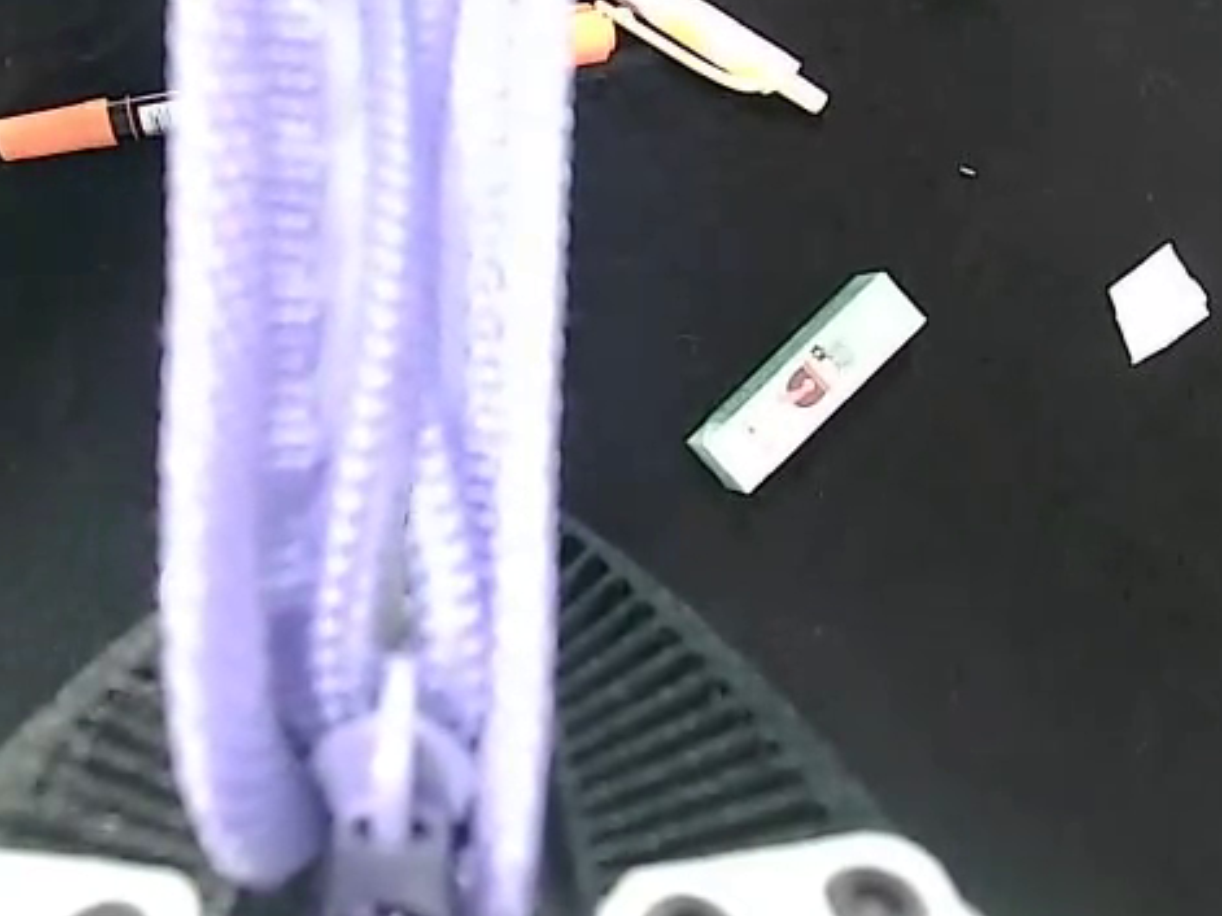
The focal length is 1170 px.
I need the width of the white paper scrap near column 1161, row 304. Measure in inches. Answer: ~0.9 in.
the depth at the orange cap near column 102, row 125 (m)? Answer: ~0.272 m.
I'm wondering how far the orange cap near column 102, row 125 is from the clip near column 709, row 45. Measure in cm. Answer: ~14.3 cm.
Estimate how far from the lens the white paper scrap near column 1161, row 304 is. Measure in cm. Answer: ~29.7 cm.
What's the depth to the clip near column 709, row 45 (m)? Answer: ~0.279 m.
